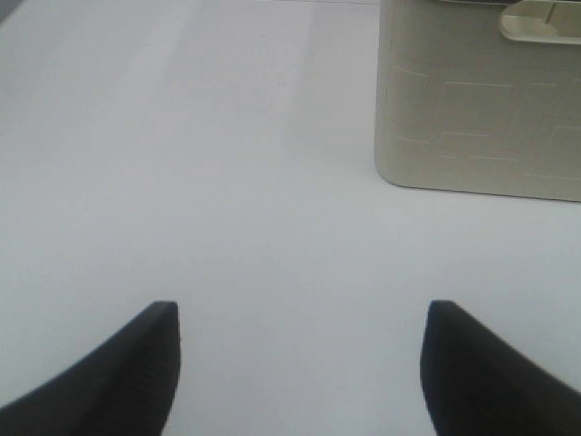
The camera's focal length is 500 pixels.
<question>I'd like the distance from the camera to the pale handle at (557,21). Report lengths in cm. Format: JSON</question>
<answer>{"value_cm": 54.4}</answer>
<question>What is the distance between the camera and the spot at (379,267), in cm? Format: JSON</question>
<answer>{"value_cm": 41.0}</answer>
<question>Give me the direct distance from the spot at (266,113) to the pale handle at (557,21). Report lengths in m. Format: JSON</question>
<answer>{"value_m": 0.333}</answer>
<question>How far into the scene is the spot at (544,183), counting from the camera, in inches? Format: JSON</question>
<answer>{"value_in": 16.9}</answer>
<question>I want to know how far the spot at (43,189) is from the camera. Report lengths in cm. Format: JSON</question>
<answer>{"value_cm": 46.8}</answer>
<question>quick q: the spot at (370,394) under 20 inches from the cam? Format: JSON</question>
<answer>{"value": true}</answer>
